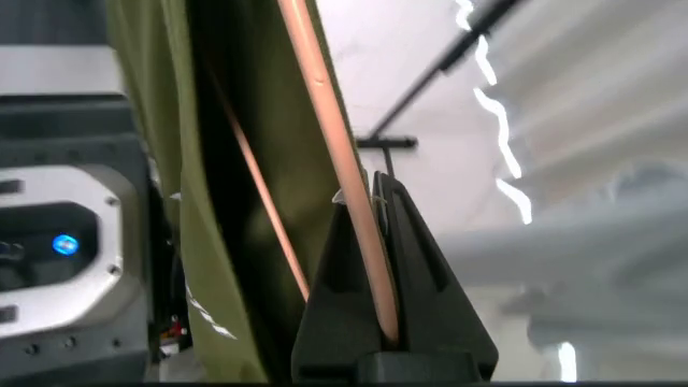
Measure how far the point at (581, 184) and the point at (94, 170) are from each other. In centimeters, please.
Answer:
Approx. 130.6 cm.
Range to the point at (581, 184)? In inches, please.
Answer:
Approx. 44.7 in.
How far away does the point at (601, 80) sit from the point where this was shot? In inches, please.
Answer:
Approx. 41.9 in.
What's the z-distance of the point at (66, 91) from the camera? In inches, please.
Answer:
Approx. 12.1 in.
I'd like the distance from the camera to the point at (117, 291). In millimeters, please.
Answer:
Approx. 290 mm.
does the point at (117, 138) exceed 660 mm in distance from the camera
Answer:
Nope.
